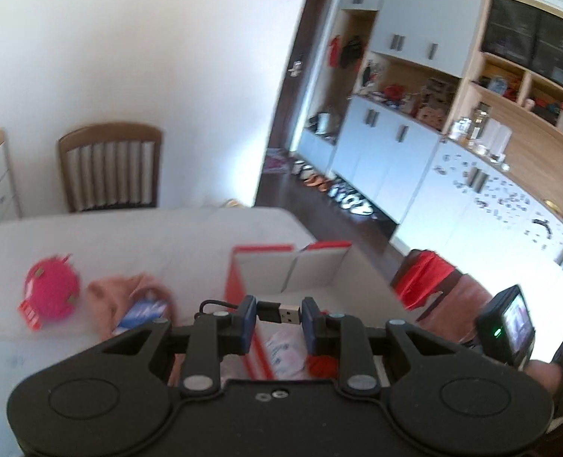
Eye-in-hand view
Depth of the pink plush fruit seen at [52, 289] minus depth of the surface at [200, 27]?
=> Around -0.612 meters, I think.
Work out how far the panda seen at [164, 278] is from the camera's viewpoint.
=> There isn't a panda in this view.
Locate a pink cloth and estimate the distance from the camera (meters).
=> [119, 289], 0.349 meters
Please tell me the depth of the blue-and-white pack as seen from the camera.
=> It's roughly 0.319 meters from the lens.
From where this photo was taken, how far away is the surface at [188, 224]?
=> Somewhere near 0.572 meters.
